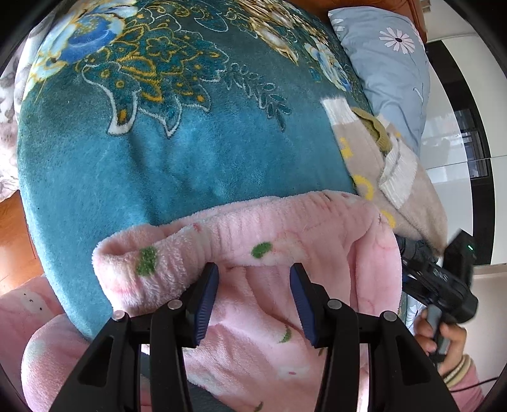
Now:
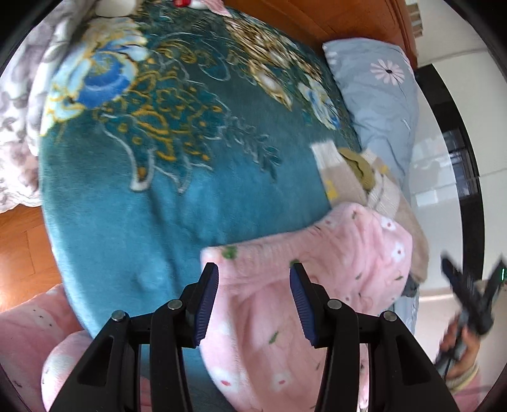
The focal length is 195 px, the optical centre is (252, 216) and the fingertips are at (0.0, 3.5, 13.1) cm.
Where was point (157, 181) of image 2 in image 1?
[141, 124]
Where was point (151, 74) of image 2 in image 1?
[140, 26]
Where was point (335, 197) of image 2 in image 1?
[351, 156]
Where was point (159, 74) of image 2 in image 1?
[149, 25]
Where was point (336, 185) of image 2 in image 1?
[351, 144]
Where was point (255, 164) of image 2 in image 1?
[260, 110]
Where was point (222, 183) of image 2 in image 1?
[220, 125]
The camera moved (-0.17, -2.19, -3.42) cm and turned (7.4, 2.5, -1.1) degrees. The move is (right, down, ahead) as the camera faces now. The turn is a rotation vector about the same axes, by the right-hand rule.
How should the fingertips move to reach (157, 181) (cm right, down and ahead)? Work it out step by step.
In image 1: (141, 124)
Lens distortion: too large to triangulate
Depth by eye ≈ 14.1 cm
Right of the camera ≈ -7.6 cm
Down from the camera ≈ -2.8 cm
Offset = (right, down, depth) − fingertips = (-7.6, -2.8, 14.1) − (0.0, 3.5, 13.1) = (-7.6, -6.3, 1.0) cm
Would the fingertips close on that exact spot? no
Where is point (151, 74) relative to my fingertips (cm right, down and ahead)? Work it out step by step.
In image 1: (140, 26)
Lens distortion: too large to triangulate
Depth by eye ≈ 14.4 cm
Right of the camera ≈ -10.8 cm
Down from the camera ≈ -15.1 cm
Offset = (right, down, depth) − fingertips = (-10.8, -15.1, 14.4) − (0.0, 3.5, 13.1) = (-10.8, -18.6, 1.3) cm
Would the fingertips close on that exact spot? no
